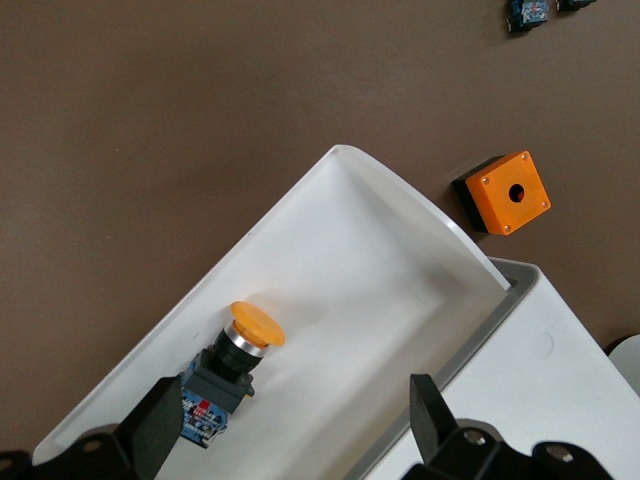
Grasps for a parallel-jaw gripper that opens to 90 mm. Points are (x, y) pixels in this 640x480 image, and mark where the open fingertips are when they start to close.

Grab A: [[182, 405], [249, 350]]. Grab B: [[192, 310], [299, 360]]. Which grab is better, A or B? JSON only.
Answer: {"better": "B", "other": "finger_hits_object"}

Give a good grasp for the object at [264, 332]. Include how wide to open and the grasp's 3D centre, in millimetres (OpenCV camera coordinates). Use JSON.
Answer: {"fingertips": [[182, 340], [267, 388]], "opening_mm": 61, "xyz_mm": [-59, 77, 239]}

